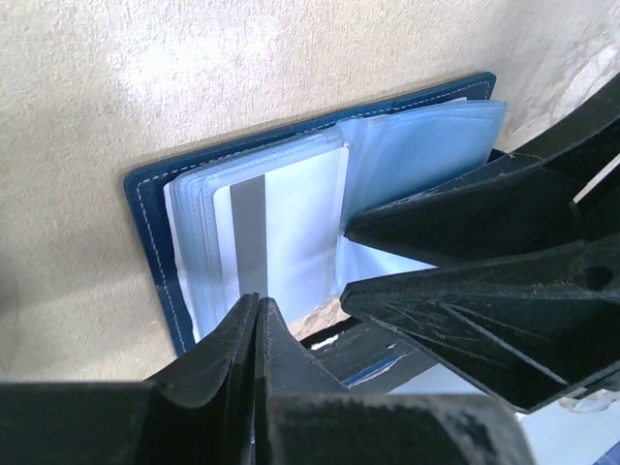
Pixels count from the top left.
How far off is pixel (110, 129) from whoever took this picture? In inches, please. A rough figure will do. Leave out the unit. 4
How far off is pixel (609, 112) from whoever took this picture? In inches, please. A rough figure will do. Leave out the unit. 6
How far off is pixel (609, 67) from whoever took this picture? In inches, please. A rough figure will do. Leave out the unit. 10
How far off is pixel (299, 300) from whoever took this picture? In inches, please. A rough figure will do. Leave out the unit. 7
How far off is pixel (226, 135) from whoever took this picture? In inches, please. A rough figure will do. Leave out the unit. 5
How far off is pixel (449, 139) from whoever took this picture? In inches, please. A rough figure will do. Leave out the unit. 7
